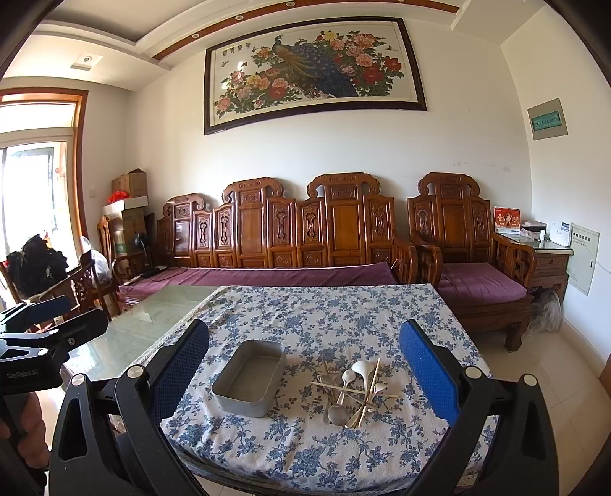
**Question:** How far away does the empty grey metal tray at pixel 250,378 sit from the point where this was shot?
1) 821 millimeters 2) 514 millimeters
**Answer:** 2

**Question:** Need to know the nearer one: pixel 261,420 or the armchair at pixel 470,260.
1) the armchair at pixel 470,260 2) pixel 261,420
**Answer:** 2

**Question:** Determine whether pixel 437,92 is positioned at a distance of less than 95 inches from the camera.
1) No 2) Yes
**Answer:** 2

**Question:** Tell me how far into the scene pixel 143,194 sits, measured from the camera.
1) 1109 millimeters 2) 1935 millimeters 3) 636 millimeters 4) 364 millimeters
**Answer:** 2

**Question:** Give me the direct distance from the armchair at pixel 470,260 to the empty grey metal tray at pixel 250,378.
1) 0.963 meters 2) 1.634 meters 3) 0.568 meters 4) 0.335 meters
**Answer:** 2

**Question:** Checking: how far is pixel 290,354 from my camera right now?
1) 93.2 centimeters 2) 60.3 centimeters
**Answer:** 2

